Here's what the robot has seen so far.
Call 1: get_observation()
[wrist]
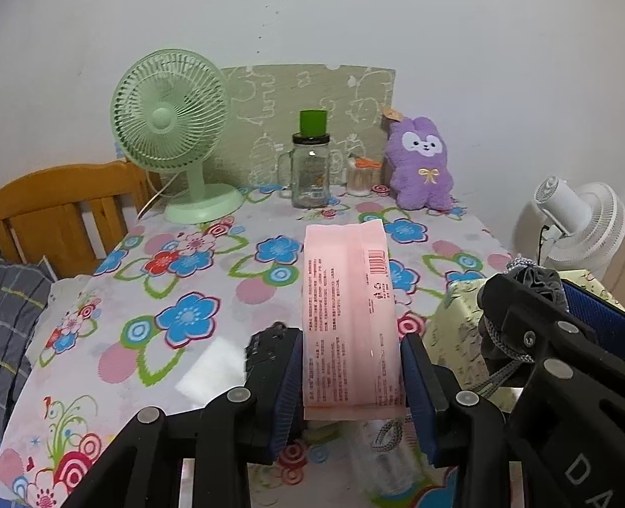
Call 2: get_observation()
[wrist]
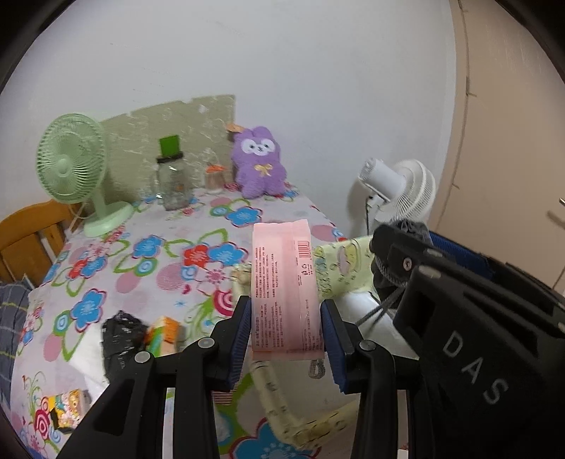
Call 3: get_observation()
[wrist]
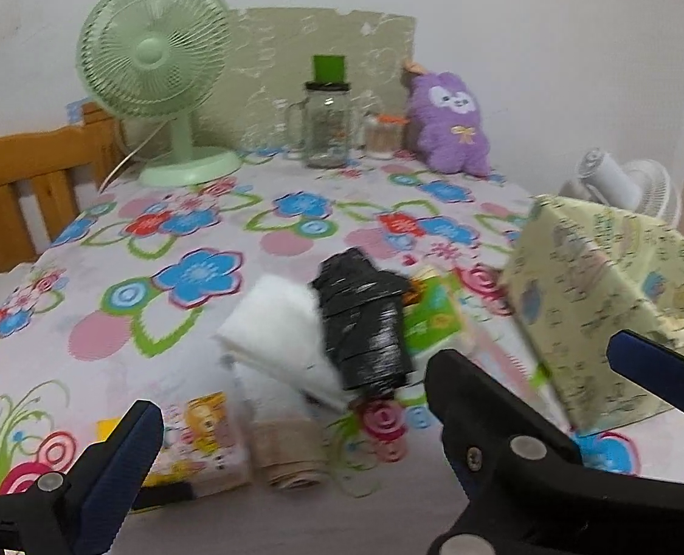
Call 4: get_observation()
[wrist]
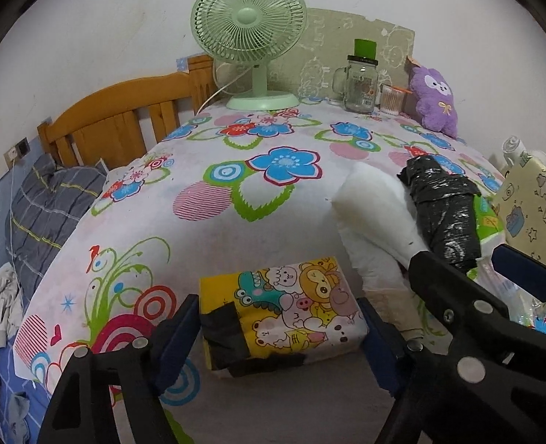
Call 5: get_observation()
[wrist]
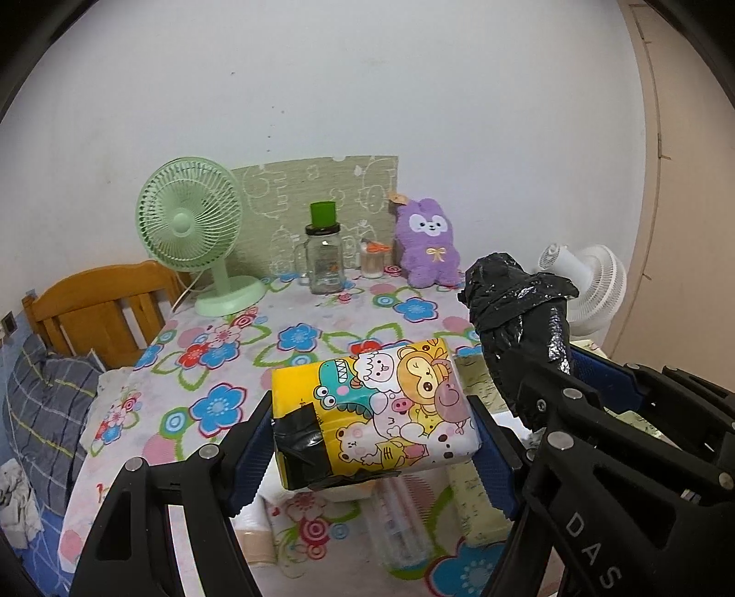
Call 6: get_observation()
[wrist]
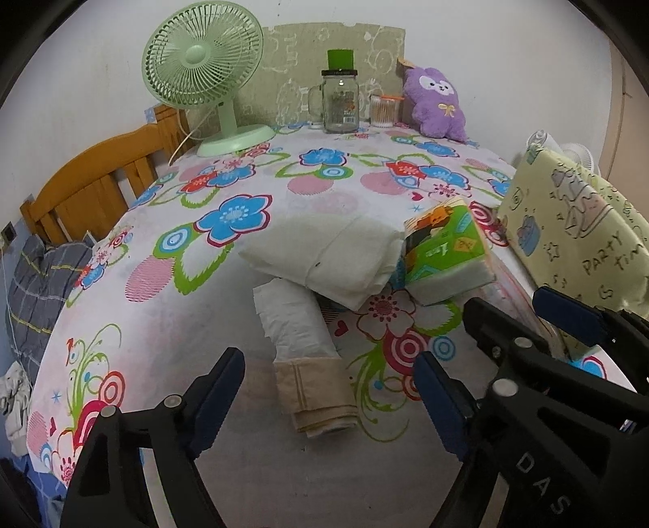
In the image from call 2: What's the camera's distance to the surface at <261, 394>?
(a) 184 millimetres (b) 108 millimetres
(b)
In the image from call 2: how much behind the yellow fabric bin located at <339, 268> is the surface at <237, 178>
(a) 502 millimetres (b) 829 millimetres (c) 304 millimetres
(c)
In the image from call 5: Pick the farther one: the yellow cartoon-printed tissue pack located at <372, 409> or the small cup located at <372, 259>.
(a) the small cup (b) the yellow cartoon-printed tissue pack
(a)
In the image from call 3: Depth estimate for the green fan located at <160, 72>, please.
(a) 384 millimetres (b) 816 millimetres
(a)
